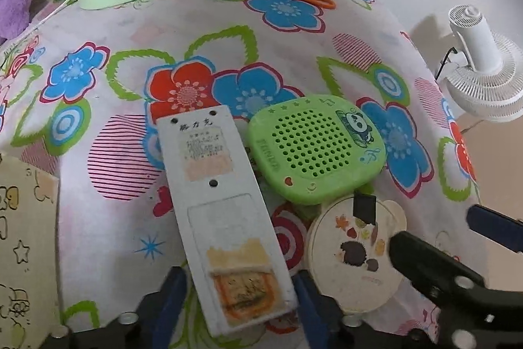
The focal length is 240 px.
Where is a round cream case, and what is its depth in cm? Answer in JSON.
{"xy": [352, 258], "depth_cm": 13.0}
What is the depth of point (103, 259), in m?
0.132
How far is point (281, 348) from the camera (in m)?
0.126
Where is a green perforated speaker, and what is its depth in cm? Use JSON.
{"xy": [313, 155], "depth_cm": 13.6}
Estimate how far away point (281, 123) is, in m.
0.143
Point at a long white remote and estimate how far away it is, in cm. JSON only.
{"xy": [219, 202], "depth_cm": 11.6}
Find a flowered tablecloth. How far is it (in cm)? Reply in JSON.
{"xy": [117, 53], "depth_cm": 16.3}
